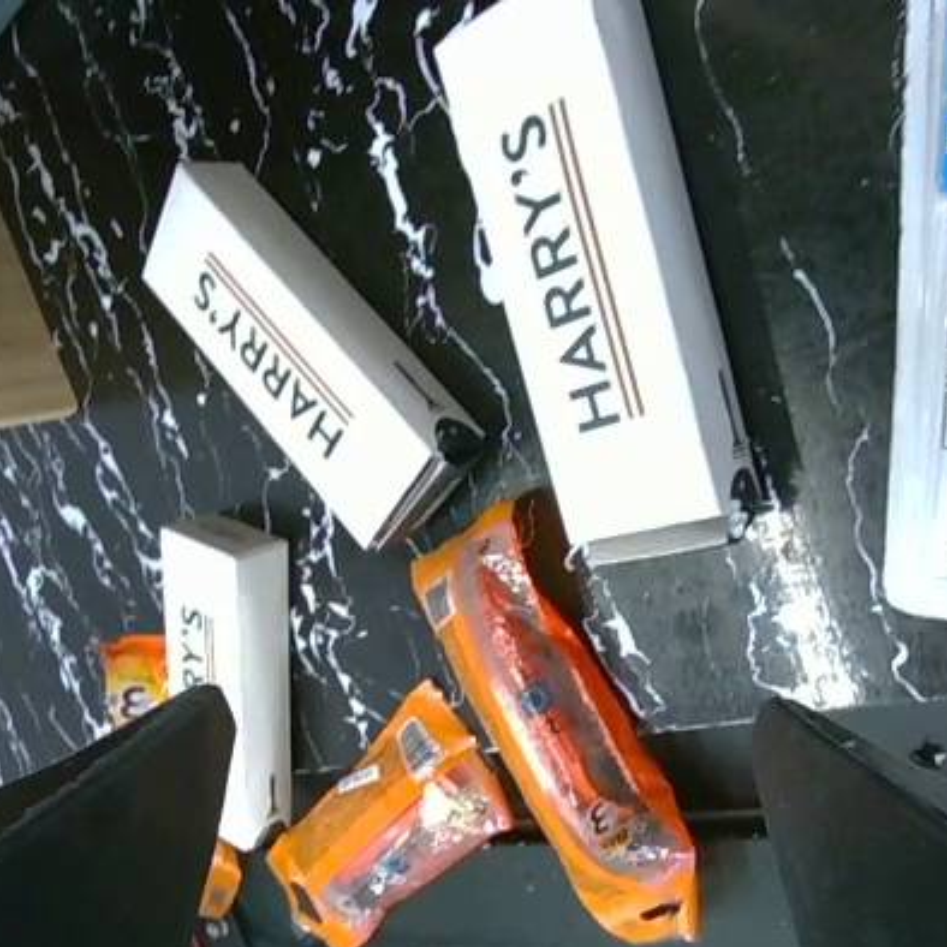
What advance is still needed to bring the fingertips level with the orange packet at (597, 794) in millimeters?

86

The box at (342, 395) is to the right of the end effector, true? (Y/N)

N

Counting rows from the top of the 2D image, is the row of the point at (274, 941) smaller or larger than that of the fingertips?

larger

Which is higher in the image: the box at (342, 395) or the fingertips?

the box at (342, 395)

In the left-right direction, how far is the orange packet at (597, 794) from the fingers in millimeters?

right by 41

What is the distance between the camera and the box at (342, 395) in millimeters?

357

